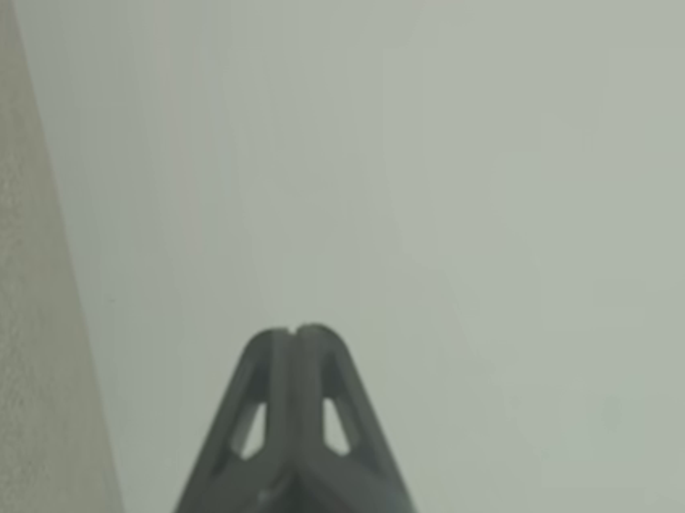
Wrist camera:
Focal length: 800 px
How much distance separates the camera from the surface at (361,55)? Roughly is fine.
23 in
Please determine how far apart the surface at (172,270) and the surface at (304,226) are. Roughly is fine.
5 in
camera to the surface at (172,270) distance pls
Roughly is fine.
26 in
